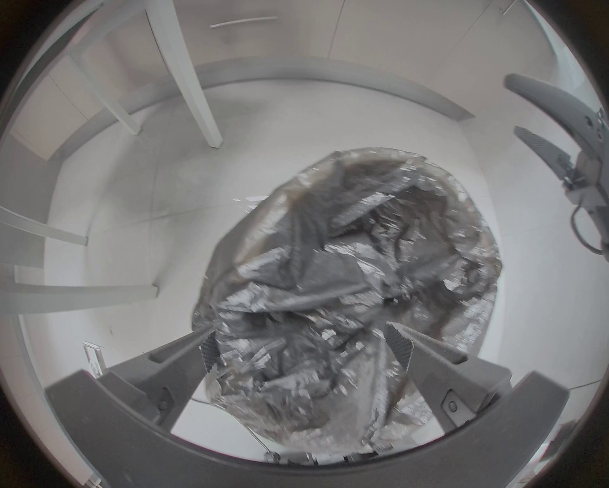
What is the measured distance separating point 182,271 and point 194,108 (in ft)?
1.07

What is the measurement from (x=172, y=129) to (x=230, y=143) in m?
0.21

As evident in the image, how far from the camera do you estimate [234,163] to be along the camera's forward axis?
0.34m

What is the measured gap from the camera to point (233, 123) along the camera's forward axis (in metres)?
0.36

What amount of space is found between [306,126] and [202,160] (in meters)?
0.28

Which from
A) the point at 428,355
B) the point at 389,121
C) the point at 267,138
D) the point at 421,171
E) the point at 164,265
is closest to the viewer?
the point at 428,355

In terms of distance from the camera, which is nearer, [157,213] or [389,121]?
[157,213]

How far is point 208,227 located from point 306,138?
318 mm

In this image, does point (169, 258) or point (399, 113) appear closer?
point (169, 258)

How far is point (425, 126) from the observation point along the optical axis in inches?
18.57

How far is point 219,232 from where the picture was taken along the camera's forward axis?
0.32 meters

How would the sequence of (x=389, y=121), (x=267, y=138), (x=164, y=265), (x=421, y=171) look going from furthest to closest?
(x=389, y=121), (x=267, y=138), (x=164, y=265), (x=421, y=171)

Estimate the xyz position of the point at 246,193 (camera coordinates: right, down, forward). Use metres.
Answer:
(-0.124, -0.110, 0.336)

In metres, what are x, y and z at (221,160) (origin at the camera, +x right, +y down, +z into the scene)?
(-0.197, -0.199, 0.338)

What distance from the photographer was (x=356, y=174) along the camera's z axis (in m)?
0.11

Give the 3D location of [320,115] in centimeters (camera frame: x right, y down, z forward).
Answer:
(4.7, -36.9, 39.6)

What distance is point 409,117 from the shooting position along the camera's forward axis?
18.21 inches

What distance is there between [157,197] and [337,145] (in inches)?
18.38

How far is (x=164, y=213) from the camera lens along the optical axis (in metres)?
0.30

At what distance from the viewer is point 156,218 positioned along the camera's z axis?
29.7 cm

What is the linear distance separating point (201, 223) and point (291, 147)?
274 mm

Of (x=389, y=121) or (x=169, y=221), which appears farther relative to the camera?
(x=389, y=121)

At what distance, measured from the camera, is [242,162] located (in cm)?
34.4
